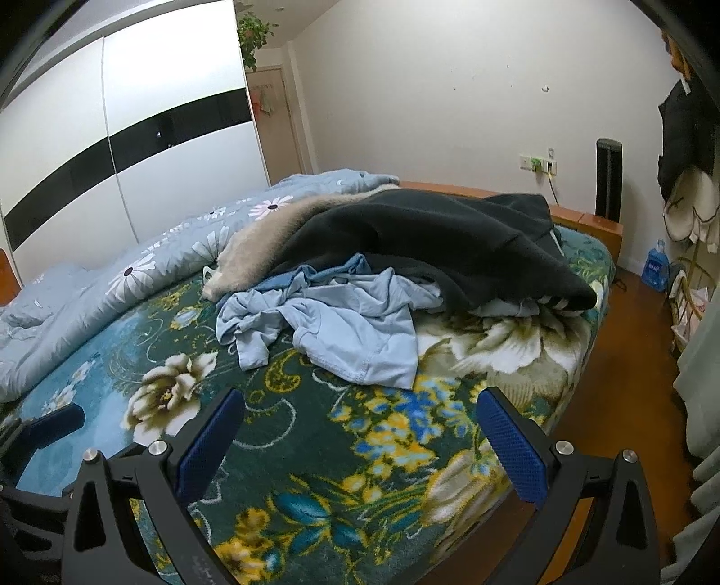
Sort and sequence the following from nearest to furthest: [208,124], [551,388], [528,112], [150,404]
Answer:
[551,388] < [150,404] < [528,112] < [208,124]

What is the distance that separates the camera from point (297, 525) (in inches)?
5.76

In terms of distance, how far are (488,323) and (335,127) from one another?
2.904 m

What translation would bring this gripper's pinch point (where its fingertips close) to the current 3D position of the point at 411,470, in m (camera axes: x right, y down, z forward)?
(0.037, 0.079, 0.044)

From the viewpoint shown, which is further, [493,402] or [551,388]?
[551,388]

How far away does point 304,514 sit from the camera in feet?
0.504

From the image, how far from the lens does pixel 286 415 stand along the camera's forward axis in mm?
228

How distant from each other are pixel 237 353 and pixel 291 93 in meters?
3.574

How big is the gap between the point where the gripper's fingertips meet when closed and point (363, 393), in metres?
0.115

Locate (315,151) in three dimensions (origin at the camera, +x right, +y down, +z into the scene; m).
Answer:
(-0.524, -1.928, 2.938)

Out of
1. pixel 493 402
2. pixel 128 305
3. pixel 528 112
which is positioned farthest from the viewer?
pixel 528 112

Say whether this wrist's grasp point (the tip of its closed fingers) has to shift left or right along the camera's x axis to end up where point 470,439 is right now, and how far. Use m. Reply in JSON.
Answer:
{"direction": "right", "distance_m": 0.085}

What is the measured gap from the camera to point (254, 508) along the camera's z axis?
157mm

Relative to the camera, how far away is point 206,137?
134.5 cm

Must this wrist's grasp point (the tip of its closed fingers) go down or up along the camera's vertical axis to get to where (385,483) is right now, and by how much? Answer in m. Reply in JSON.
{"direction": "down", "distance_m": 0.087}

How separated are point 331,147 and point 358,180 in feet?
7.888

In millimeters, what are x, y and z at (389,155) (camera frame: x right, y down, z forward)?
(273, -1335, 2105)

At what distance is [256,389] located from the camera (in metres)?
0.258

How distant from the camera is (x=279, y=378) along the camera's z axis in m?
0.266

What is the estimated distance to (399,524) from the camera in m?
0.143

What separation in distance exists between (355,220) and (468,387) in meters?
0.220

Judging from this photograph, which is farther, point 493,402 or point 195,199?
point 195,199

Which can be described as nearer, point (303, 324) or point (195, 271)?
point (303, 324)

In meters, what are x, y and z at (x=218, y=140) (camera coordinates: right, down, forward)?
(-0.927, -1.126, 1.403)

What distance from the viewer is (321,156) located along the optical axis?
9.510 ft

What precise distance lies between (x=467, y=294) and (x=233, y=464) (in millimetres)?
271

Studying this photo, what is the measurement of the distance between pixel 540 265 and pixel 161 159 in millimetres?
1970
